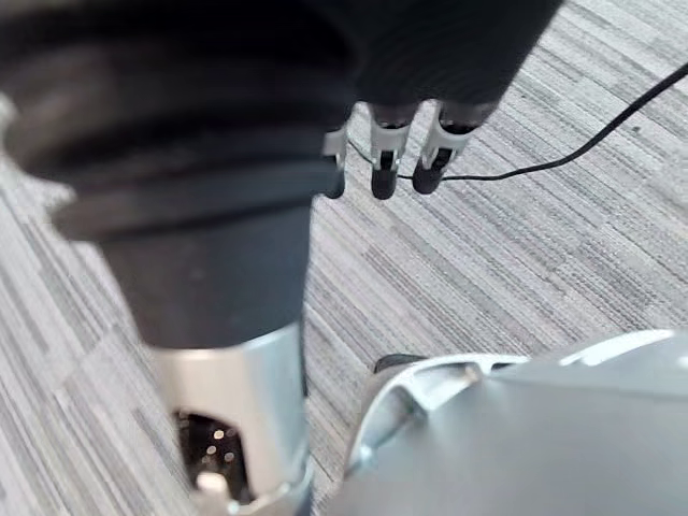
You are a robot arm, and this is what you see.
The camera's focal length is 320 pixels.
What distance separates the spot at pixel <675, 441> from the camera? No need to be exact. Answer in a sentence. The camera is 14 cm from the spot at pixel <675, 441>.
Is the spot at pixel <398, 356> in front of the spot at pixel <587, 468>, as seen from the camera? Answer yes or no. no
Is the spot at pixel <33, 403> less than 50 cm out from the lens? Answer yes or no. no
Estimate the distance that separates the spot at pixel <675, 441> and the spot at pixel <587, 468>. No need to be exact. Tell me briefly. Approximately 4 cm.
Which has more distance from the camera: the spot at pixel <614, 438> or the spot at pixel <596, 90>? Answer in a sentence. The spot at pixel <596, 90> is more distant.
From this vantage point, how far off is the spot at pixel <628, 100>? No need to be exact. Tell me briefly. About 54 cm.
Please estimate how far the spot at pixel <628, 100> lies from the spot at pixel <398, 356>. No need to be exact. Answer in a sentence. It's about 59 cm.
